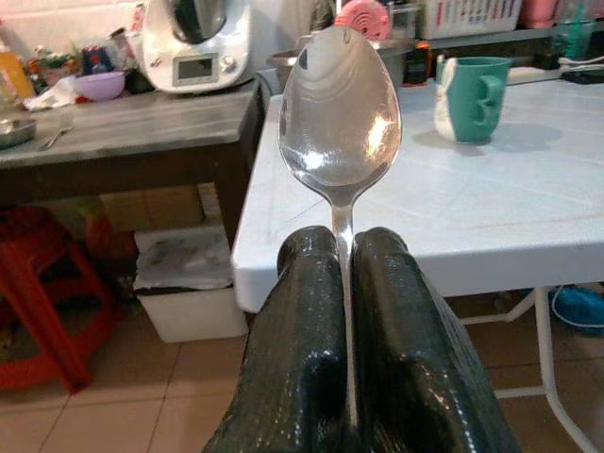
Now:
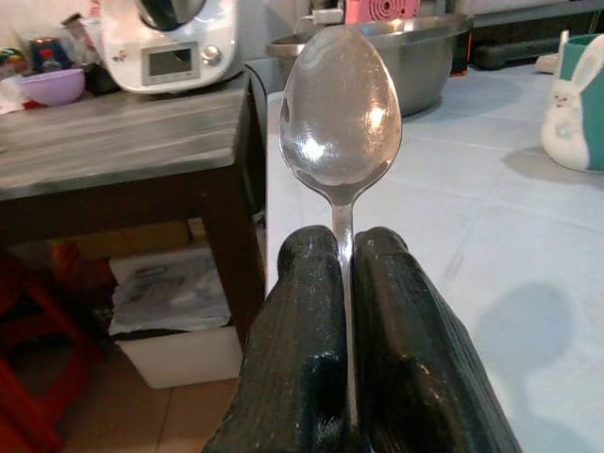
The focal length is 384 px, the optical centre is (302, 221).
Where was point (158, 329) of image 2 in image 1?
[173, 287]
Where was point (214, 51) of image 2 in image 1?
[230, 61]
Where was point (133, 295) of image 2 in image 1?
[154, 260]
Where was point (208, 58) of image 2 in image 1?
[225, 67]
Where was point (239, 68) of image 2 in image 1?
[250, 75]
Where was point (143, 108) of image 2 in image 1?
[172, 104]
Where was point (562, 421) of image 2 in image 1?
hidden
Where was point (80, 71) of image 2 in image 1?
[122, 74]
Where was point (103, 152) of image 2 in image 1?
[144, 131]
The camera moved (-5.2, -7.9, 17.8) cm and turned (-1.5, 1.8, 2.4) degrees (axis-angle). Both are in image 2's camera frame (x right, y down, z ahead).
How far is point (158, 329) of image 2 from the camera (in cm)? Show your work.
Match in image 1: (173, 287)
Lens distortion: small
With the camera's turn undone = (173, 287) rotated by (1.5, -1.8, -2.4) degrees = (163, 283)
Shift in y = 283 - 329 = -46 px
Pixels from centre = 283 - 221 = 62 px
Depth = (focal length · move down - pixels from centre · move ahead) / shift = (384 · (-7.9) - 62 · 17.8) / (-46) = (-3033.6 - 1103.6) / (-46) = -4137.2 / (-46) = 89.9 cm
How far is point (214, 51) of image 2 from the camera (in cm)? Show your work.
Match in image 1: (230, 61)
Lens distortion: small
With the camera's turn undone = (230, 61) rotated by (1.5, -1.8, -2.4) degrees = (210, 51)
Shift in x = 210 - 214 = -4 px, too small to triangulate
Depth by eye ≈ 76.6 cm
